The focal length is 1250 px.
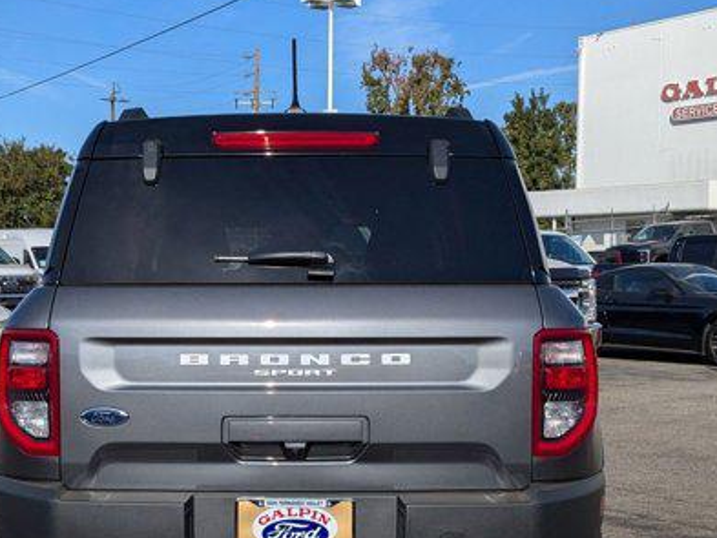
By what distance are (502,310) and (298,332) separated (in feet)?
2.04

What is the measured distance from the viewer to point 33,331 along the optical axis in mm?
3765

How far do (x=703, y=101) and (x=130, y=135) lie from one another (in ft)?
179

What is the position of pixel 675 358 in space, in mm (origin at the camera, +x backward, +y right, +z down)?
(-18571, 4616, 1308)

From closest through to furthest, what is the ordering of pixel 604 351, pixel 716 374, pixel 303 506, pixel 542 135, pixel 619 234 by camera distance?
pixel 303 506 < pixel 716 374 < pixel 604 351 < pixel 619 234 < pixel 542 135

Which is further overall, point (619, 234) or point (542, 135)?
point (542, 135)

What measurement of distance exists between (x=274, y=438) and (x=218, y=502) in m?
0.25

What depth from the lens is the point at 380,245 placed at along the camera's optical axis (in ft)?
13.2

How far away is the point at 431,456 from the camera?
3.75 meters

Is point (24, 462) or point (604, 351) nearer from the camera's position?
point (24, 462)

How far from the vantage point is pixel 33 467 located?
3.75 metres

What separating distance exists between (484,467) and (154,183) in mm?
1397

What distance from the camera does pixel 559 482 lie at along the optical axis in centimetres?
384

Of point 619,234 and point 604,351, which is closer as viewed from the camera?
point 604,351

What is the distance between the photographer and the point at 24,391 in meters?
3.77

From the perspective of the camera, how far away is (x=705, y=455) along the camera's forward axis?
962 cm

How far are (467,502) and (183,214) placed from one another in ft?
4.21

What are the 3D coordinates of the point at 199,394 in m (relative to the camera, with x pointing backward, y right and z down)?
(-3.71, -0.47, 0.37)

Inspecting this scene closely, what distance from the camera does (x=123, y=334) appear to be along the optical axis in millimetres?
3727

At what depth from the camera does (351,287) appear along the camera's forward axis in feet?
12.6

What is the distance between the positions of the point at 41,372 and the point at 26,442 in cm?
22

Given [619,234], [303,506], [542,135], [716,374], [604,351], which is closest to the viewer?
[303,506]

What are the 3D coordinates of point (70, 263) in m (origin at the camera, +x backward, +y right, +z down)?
(-3.95, -0.92, -0.02)
